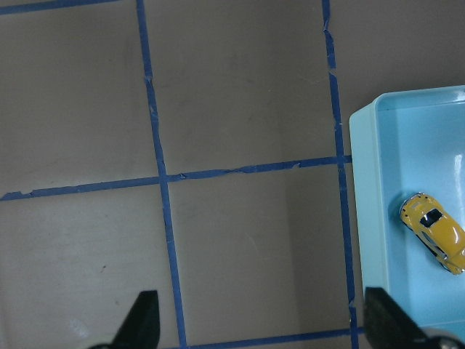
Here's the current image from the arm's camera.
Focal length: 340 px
the yellow beetle car lateral offset from the fingertips (centimetres; use signs: + is left): -22.5
sensor-to-yellow beetle car distance (centimetres): 42.2
